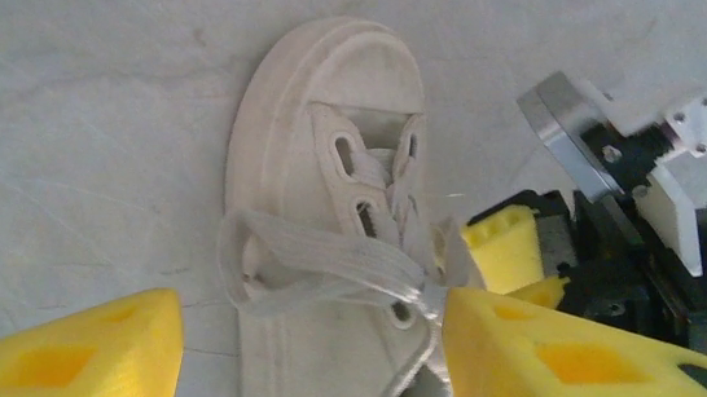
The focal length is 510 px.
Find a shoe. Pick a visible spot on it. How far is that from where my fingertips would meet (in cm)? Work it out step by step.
Where the fingertips would meet: at (312, 315), depth ≈ 9.3 cm
Shoe: at (372, 327), depth ≈ 21.9 cm
Ahead = object depth − fingertip depth = 21.9 − 9.3 = 12.6 cm
Right of the fingertips ≈ 2.7 cm
Down from the fingertips ≈ 5.3 cm
Distance = √(ahead² + right² + down²) = √(12.6² + 2.7² + 5.3²) = 13.9 cm
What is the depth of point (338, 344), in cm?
22.5
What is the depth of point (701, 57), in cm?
55.6
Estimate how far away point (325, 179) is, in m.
0.223
